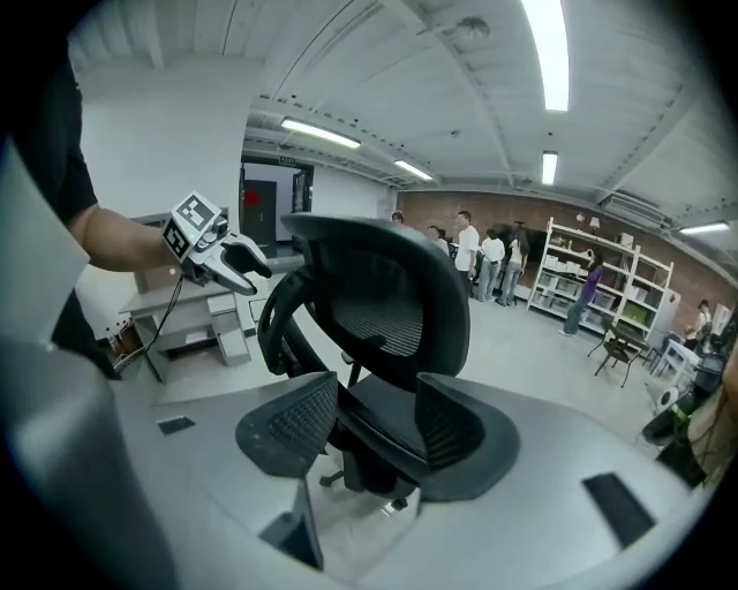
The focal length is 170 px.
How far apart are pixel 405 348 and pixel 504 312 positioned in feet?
12.47

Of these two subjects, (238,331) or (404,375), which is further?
(238,331)

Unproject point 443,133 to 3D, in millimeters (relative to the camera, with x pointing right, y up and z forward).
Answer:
(1205, 2669, 2243)

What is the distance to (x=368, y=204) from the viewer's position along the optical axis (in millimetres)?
5398

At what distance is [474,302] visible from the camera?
10.989 ft

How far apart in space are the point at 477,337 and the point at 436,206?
4.19 m

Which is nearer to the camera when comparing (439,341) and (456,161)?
(439,341)

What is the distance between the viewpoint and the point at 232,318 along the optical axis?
3.889 feet

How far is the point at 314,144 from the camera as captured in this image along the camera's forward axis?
3.10 metres

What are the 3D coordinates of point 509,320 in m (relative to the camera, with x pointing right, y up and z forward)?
(2.464, -0.571, 2.646)

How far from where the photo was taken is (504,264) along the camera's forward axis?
3535 millimetres

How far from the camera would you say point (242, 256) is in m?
0.29

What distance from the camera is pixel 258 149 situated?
8.867 ft

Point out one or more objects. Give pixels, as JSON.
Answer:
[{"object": "bar", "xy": [379, 444]}]

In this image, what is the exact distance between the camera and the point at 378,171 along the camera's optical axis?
4.73 meters

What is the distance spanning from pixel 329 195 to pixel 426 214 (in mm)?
2997

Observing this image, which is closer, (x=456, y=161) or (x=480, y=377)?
(x=480, y=377)

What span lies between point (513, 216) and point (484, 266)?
5.951ft
